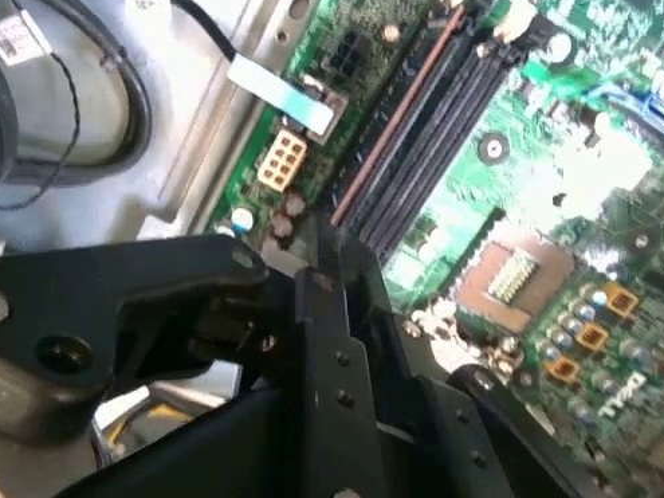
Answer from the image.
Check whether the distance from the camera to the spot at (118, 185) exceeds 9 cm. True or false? True.
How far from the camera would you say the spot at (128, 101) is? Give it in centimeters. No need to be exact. 20 cm.
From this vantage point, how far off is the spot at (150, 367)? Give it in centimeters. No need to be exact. 10 cm.
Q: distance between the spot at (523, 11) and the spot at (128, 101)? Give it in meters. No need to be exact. 0.14 m.
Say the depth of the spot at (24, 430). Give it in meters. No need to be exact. 0.06 m.
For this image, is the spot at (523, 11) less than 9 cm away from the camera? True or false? False.
